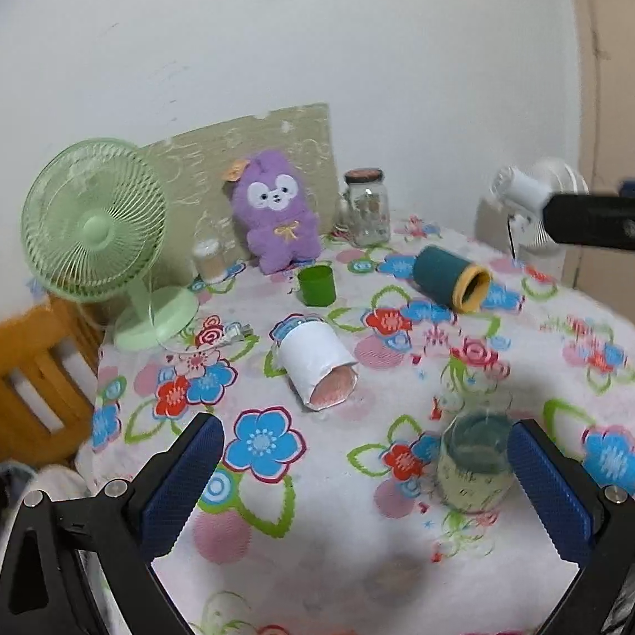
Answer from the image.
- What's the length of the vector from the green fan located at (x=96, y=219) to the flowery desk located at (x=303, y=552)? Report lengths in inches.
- The 3D distance between the green fan located at (x=96, y=219) and the flowery desk located at (x=303, y=552) comes to 16 inches.
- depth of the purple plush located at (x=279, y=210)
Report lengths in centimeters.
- The z-distance from the camera to the purple plush located at (x=279, y=210) is 56 centimeters.
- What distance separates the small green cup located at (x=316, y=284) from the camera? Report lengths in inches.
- From the lens, the small green cup located at (x=316, y=284) is about 19 inches away.
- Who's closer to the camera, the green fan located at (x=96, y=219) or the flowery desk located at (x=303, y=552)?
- Out of the green fan located at (x=96, y=219) and the flowery desk located at (x=303, y=552), closest to the camera is the flowery desk.
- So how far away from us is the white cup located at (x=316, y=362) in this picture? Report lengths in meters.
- In camera coordinates, the white cup located at (x=316, y=362) has a depth of 0.32 meters.
